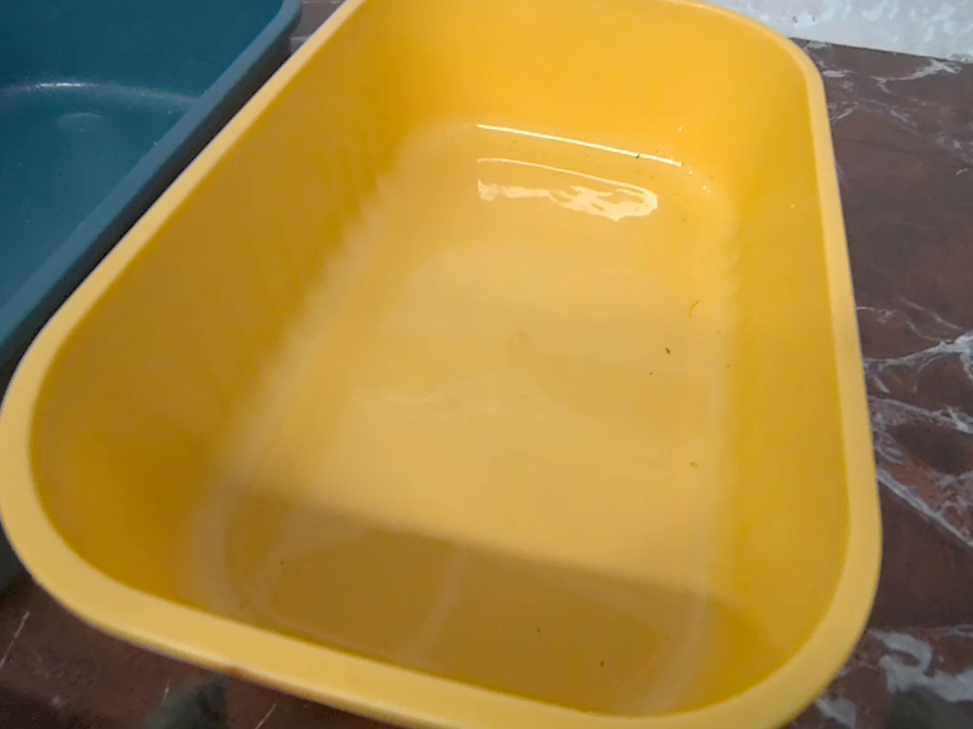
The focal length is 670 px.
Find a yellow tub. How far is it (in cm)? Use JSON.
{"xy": [434, 442], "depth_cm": 19.7}
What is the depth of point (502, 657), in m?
0.16
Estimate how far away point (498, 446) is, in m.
0.20
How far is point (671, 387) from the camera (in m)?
0.22
